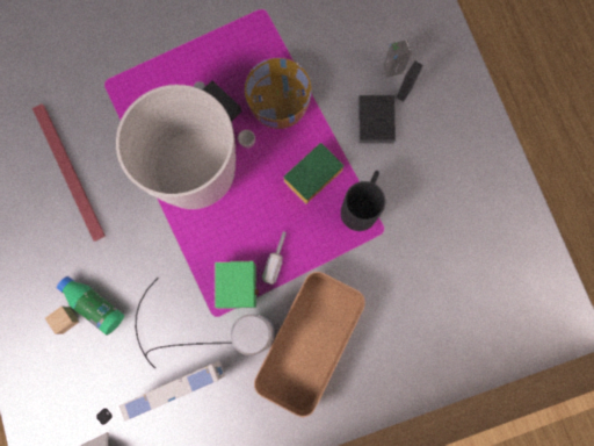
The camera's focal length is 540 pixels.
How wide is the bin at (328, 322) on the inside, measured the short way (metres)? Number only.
0.11
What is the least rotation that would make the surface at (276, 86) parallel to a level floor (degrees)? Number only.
0
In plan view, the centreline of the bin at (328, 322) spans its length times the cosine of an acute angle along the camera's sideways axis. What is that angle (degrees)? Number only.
63
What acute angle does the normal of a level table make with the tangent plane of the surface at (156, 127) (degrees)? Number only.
7
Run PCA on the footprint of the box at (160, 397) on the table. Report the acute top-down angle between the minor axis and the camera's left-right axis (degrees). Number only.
68
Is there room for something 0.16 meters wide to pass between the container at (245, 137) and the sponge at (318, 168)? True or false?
False
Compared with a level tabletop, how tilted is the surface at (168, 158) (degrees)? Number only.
0
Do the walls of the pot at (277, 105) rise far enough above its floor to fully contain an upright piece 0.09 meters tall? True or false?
False
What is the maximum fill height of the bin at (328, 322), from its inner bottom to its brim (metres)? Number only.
0.07
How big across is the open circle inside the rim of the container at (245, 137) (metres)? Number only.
0.03
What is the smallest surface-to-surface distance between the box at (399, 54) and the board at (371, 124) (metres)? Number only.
0.05
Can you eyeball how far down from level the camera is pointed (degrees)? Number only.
79
